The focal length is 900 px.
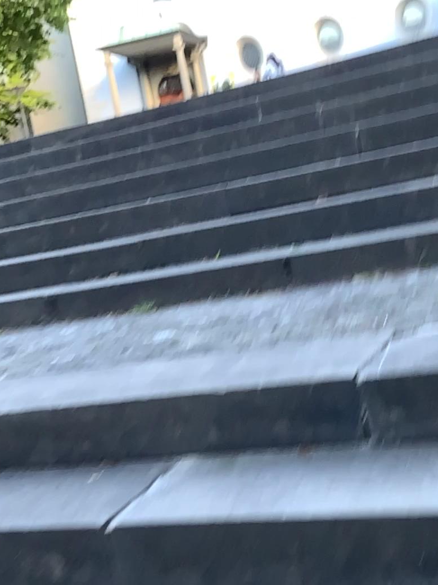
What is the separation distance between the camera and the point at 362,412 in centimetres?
178

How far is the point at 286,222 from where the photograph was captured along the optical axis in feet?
12.5

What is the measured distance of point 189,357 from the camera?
2.48 m

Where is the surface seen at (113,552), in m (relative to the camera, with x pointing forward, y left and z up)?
(1.67, 0.19, -0.47)

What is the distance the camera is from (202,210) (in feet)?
14.1

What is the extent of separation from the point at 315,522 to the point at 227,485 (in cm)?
29

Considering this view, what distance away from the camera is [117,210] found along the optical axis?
15.3ft

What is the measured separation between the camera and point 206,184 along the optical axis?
4519 millimetres

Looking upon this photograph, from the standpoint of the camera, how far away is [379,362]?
6.14 feet

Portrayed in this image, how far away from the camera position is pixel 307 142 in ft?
15.0

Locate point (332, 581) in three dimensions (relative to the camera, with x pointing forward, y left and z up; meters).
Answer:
(1.49, -0.19, -0.47)

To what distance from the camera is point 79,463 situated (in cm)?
209

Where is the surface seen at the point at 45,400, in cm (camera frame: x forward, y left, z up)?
(226, 43, -26)
